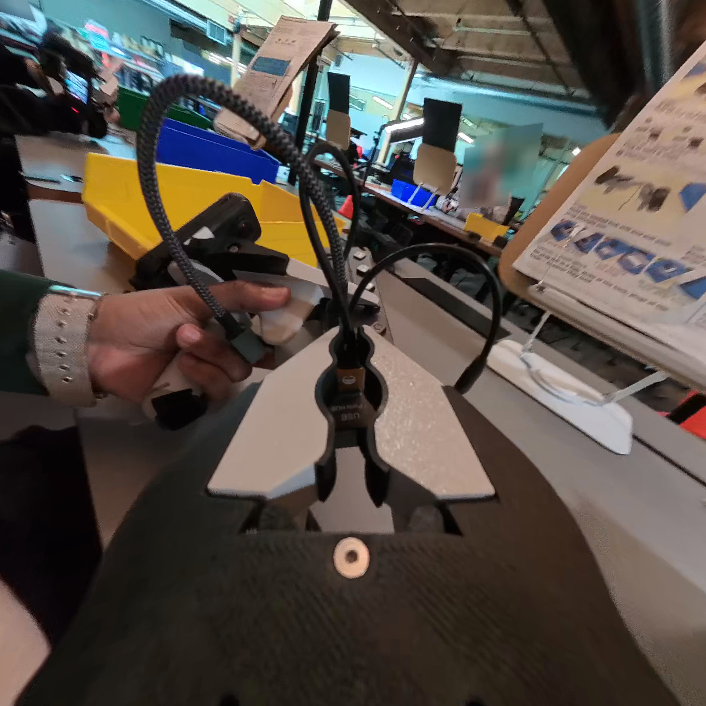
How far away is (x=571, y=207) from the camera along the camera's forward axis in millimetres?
392

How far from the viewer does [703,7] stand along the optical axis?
10.806 feet

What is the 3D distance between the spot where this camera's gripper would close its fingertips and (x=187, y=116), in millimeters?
1377

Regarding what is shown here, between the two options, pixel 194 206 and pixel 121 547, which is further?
pixel 194 206

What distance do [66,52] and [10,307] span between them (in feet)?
2.984

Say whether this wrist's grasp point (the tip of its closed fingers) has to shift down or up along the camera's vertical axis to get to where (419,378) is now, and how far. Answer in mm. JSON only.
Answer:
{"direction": "down", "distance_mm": 23}

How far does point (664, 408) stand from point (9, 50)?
4.002 meters

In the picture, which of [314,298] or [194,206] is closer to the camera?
[314,298]

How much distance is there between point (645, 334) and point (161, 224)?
467 mm

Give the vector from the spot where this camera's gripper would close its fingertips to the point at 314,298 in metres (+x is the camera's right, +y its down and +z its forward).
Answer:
(-0.026, -0.022, 0.043)

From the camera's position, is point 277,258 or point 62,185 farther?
point 62,185

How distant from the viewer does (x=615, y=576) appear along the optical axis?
0.246 m

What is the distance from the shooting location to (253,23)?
16.081 feet

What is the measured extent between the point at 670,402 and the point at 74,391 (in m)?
3.892

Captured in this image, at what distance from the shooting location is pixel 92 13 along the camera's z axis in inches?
158.47

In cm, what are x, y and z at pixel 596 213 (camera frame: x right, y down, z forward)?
(31.1, -17.8, 37.7)

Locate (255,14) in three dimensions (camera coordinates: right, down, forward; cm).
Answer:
(-156.5, -543.9, 476.5)

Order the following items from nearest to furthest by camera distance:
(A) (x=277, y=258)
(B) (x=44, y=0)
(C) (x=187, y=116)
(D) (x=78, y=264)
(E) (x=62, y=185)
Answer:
(A) (x=277, y=258)
(D) (x=78, y=264)
(E) (x=62, y=185)
(C) (x=187, y=116)
(B) (x=44, y=0)

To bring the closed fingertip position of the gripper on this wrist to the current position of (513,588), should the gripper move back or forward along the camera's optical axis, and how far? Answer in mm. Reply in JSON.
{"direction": "back", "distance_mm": 106}

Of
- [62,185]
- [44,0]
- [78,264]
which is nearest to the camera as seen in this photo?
[78,264]

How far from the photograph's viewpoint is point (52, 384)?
16.9 cm

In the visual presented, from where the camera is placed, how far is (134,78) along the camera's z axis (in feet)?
13.675

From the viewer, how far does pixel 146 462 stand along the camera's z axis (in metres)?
0.203

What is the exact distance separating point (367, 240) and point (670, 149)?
534mm

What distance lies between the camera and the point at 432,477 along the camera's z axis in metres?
0.067

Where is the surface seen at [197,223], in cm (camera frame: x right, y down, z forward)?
(-13.0, -10.8, 24.7)

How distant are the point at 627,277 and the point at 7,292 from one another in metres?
0.553
